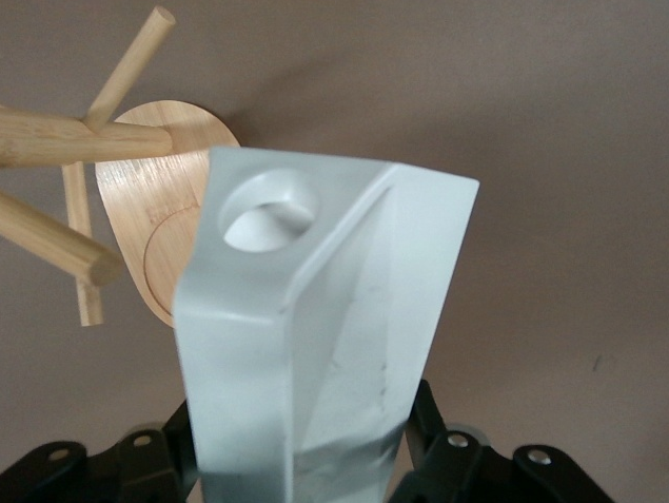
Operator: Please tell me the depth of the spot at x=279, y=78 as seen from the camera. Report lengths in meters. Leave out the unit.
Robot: 0.349
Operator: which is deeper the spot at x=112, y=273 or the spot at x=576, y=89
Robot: spot at x=576, y=89
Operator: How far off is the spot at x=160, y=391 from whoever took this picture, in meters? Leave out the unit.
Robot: 0.414
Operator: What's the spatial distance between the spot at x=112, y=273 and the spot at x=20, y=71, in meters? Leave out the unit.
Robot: 0.347
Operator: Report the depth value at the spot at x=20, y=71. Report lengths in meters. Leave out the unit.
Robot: 0.335
